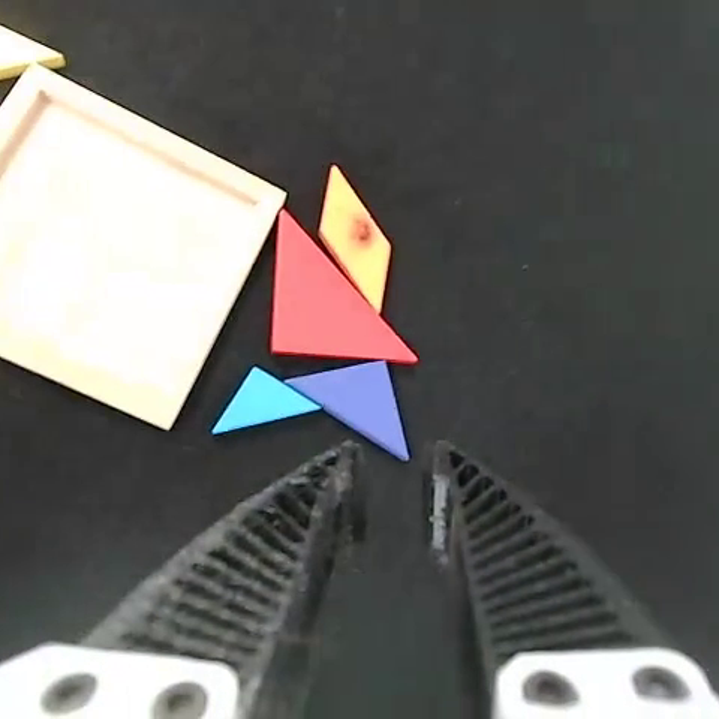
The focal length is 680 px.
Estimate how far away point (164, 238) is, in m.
0.295
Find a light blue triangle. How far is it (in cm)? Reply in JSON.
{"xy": [262, 402], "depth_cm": 29.6}
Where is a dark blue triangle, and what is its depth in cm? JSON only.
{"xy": [357, 399], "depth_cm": 30.9}
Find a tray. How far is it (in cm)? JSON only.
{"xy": [98, 255], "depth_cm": 28.7}
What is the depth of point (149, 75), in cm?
30.5
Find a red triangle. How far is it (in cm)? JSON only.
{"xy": [318, 300], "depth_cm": 31.1}
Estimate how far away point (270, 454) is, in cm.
29.8
